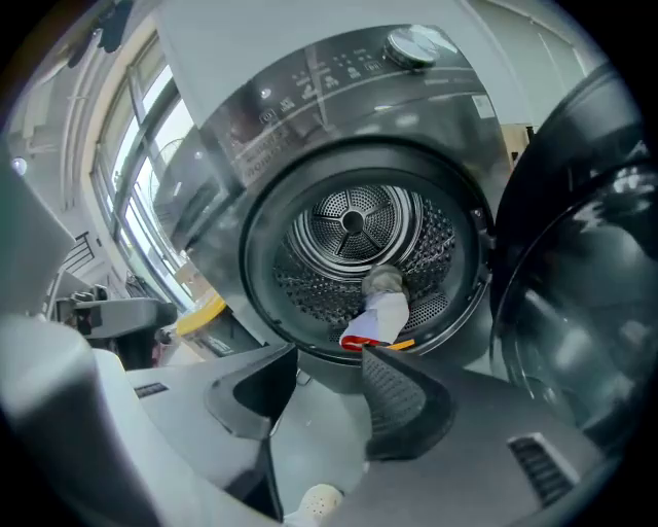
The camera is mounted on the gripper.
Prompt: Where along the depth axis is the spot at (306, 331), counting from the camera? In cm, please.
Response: 38.1 centimetres

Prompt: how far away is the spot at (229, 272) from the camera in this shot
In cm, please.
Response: 28.3 centimetres

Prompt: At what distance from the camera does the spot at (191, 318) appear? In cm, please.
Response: 49.8 centimetres

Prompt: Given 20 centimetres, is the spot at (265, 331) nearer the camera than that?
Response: Nope

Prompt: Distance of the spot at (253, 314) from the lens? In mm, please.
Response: 333 millimetres

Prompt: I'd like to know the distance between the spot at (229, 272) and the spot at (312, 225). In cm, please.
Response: 48.0 centimetres

